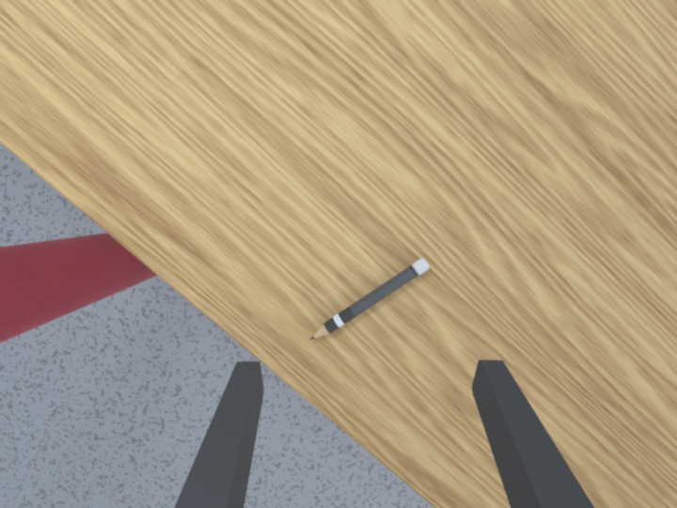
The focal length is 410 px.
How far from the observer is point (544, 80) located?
0.911 feet

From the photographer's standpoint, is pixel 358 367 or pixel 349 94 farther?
pixel 358 367

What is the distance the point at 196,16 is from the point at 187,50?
22mm

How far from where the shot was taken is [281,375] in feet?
0.98

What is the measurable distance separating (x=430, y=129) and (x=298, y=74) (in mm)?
96

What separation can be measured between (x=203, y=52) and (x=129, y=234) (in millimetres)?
133

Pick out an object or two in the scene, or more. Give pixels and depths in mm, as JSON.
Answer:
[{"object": "pencil", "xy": [372, 298], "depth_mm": 284}]

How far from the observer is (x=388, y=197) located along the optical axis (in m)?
0.28

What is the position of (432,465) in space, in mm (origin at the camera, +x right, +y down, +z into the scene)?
(71, 160, 310)

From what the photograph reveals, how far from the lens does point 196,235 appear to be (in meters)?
0.28

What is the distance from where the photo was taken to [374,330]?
296 mm

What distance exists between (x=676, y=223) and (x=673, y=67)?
0.351 ft

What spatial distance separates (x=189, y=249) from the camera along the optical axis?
0.28 metres

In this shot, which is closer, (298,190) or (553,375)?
(298,190)

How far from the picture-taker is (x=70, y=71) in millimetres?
269

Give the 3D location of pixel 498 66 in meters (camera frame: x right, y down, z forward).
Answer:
(0.108, -0.126, 0.276)

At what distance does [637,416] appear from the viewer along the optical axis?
1.017ft
